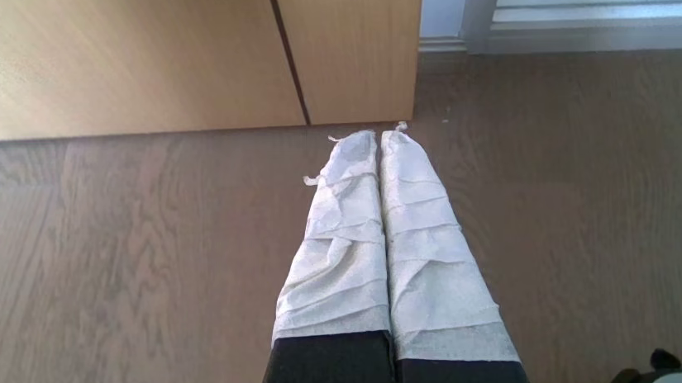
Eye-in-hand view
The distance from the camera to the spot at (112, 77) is 26.7 inches.
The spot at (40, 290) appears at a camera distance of 30.1 inches.
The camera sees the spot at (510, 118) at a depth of 31.9 inches.
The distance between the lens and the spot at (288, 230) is 30.4 inches.
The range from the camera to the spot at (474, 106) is 32.3 inches.
